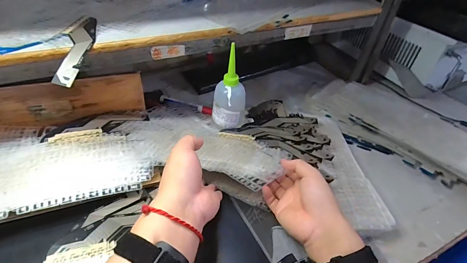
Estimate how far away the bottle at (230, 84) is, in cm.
50.3
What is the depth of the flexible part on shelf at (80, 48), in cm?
36.8
